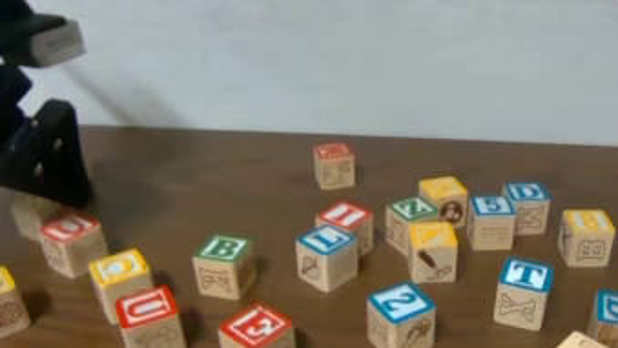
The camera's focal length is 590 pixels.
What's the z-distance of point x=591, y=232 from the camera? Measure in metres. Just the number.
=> 0.383
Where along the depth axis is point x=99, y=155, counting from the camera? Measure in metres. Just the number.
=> 0.612
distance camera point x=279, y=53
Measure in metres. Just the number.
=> 0.612
